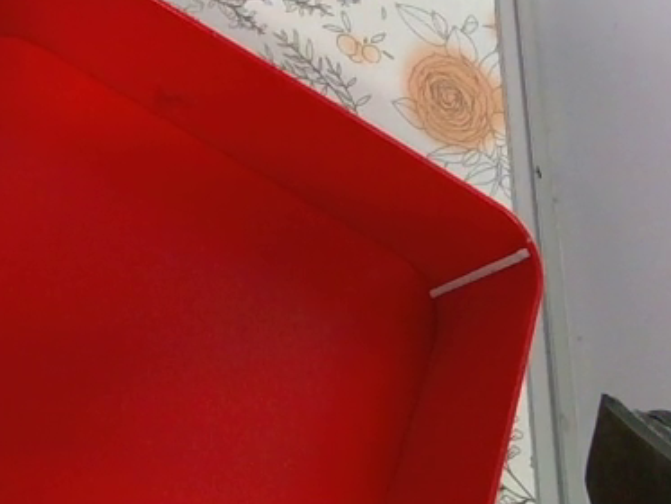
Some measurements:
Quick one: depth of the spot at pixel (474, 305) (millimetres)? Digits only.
254
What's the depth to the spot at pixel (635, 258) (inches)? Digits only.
12
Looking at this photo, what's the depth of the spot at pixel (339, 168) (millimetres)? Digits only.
239
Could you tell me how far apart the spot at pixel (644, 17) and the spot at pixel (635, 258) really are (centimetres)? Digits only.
10
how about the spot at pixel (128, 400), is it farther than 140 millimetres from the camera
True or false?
True
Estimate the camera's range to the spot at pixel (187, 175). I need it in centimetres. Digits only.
25
